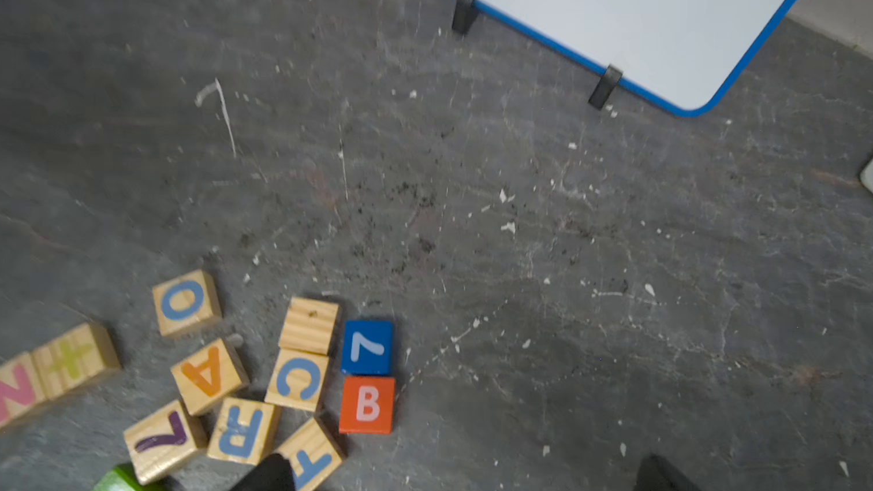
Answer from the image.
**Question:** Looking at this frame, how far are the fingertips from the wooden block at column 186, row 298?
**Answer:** 229 millimeters

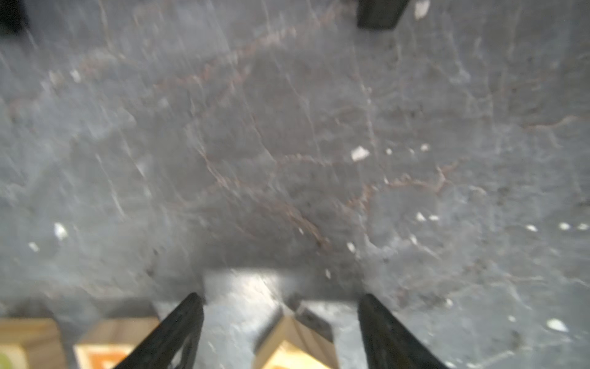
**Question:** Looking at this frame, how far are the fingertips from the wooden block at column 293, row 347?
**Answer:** 16 millimeters

